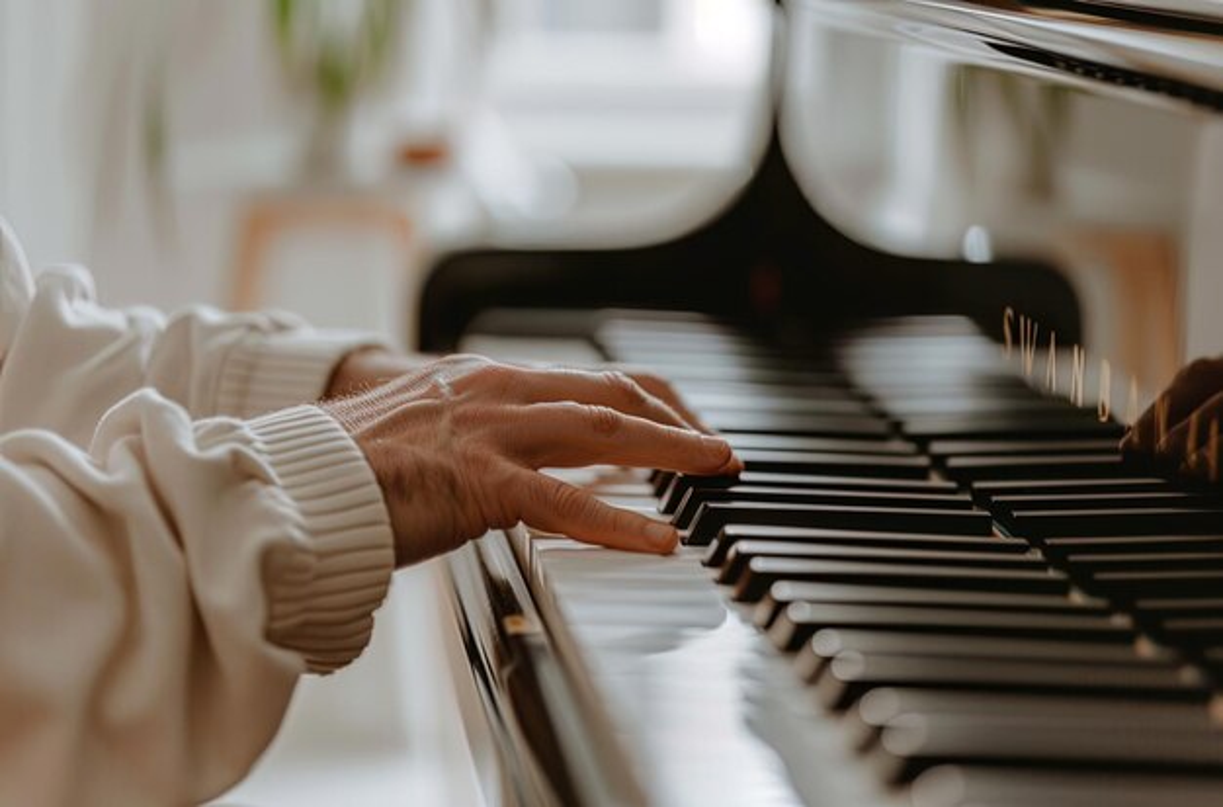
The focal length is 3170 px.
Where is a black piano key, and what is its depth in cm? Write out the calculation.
Location: (1003, 677)
Edges: (819, 677), (1198, 680)
Apparent size = √((1198 − 819)² + (680 − 677)²) = 379 px
Physical size ≈ 8.5 cm
Depth = focal length × physical size ÷ apparent size = 3170 × 8.5 ÷ 379 = 71.1 cm
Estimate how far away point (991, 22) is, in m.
0.904
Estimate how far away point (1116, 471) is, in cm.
80.5
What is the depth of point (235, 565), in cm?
79.4
